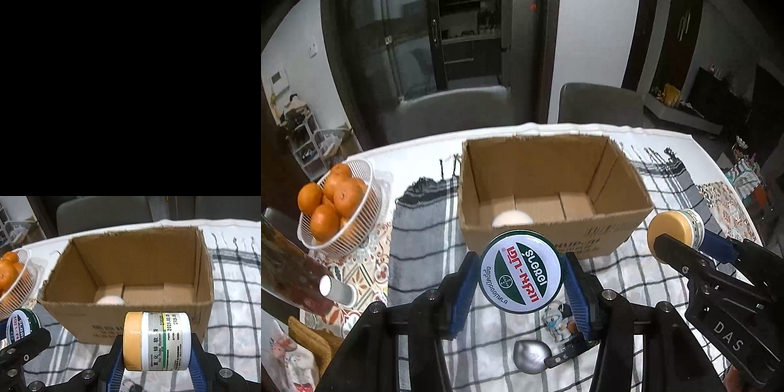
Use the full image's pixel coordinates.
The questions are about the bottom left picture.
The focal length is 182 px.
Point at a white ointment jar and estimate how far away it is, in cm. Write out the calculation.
Position in the image: (157, 341)
Opposite edges: (123, 341), (191, 342)
Size in pixels = √((191 - 123)² + (342 - 341)²) = 68 px
Real size ≈ 3.9 cm
Depth = focal length × real size / size in pixels = 182 × 3.9 / 68 = 10.4 cm
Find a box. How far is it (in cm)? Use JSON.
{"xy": [143, 261], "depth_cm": 33.6}
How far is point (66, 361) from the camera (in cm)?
31.0
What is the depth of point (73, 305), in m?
0.206
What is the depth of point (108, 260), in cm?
33.9
